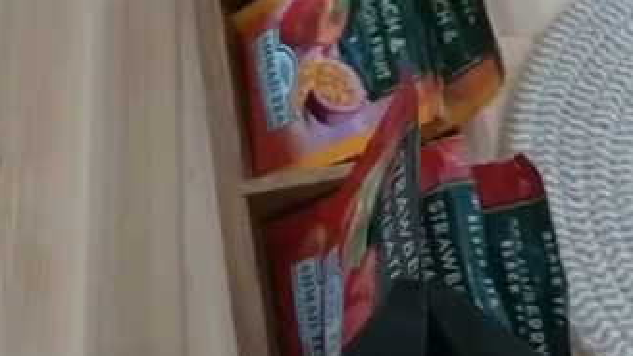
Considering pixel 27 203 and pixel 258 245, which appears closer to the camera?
pixel 258 245

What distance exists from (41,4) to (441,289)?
0.215 m

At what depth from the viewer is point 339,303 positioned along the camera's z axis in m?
0.165

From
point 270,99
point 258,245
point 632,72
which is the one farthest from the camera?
point 632,72

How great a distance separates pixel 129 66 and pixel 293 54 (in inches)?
3.19

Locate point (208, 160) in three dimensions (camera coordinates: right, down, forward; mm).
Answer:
(-38, -6, 230)

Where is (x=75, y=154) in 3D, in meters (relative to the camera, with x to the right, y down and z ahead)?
(-0.087, -0.008, 0.233)

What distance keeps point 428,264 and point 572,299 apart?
76 mm

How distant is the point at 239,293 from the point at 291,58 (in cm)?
7.3

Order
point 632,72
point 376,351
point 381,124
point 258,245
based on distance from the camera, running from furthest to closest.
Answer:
point 632,72 > point 258,245 > point 381,124 > point 376,351

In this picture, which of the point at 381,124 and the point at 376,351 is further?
the point at 381,124

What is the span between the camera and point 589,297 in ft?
0.656

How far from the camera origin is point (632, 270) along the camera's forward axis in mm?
202

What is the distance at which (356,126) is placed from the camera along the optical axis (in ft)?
0.571

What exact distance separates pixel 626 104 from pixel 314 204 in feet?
0.408

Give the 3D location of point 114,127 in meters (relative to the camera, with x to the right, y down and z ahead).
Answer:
(-0.073, -0.018, 0.235)

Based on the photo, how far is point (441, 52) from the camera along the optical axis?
0.544ft

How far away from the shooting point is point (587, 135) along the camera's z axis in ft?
0.713

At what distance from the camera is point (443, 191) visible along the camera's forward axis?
0.157 metres

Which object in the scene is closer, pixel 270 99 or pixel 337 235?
pixel 337 235

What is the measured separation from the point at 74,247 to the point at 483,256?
5.67 inches

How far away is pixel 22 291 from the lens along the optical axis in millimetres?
219

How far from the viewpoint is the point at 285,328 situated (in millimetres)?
182
